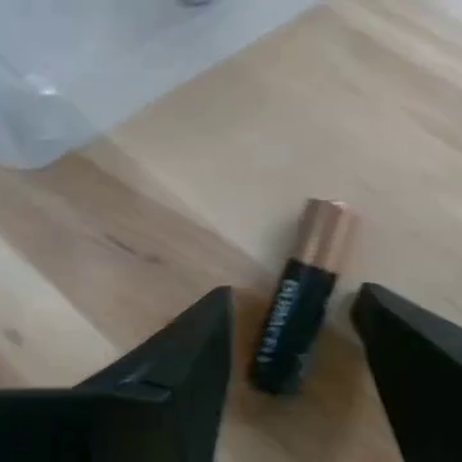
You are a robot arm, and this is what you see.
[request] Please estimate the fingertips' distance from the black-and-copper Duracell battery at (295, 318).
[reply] Roughly 1.5 cm
